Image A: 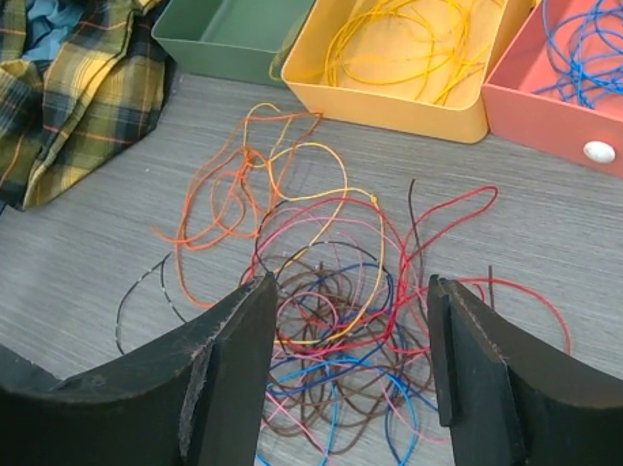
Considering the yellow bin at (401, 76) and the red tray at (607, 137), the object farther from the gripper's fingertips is the yellow bin.
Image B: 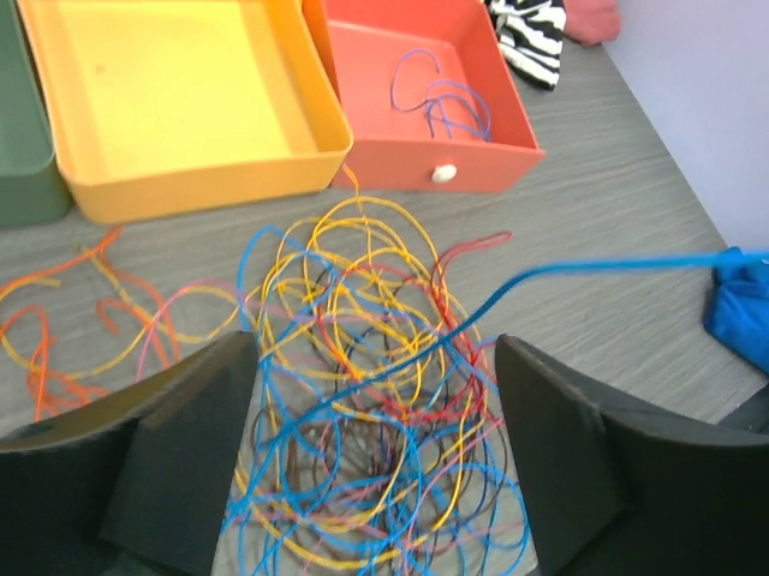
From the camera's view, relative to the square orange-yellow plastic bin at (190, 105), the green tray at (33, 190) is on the left.
